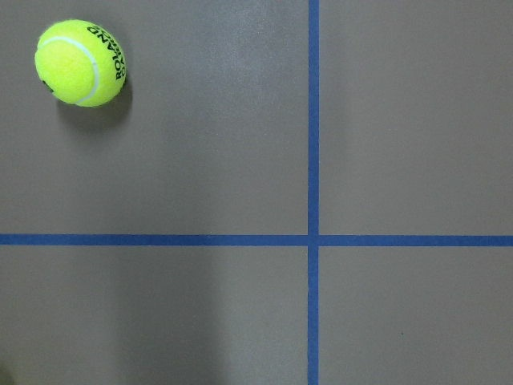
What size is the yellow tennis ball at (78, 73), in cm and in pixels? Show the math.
Actual span ≈ 6.6 cm
Edge pixels: (72, 104), (90, 22)
Span in the image = √((90 − 72)² + (104 − 22)²) = 84 px
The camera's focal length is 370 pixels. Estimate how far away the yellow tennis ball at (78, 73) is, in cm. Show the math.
Depth = focal length × actual span / span in the image = 370 × 6.6 / 84 = 29.1 cm
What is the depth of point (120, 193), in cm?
33.8
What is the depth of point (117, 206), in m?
0.34
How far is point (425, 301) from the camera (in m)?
0.34
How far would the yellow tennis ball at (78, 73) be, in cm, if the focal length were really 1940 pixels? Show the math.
Depth = focal length × actual span / span in the image = 1940 × 6.6 / 84 = 152.4 cm
